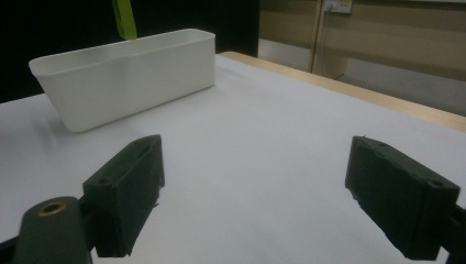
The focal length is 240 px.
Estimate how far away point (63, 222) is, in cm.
5.3
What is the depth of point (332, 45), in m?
1.685
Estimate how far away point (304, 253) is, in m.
0.195
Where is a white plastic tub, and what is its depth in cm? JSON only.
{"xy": [106, 81], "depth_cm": 33.7}
